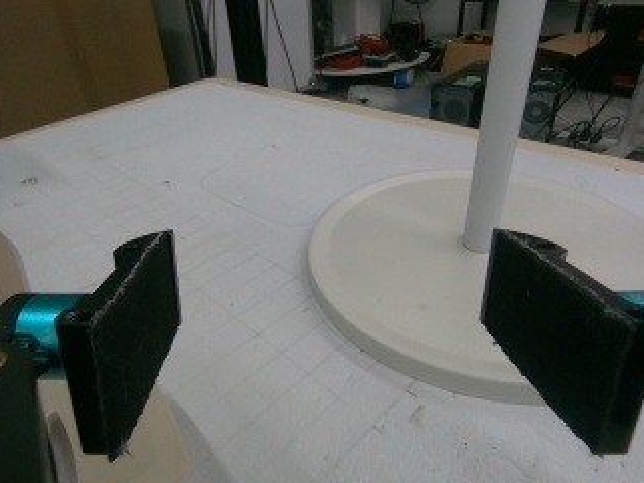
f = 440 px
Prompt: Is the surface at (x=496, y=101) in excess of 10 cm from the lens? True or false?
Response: True

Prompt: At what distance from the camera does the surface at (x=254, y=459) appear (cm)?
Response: 17.5 cm

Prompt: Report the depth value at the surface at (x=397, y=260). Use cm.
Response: 26.2 cm

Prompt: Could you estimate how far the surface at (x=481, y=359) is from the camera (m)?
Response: 0.198 m

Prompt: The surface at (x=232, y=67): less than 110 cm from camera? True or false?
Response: False

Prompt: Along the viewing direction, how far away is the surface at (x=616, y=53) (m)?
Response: 2.491 m

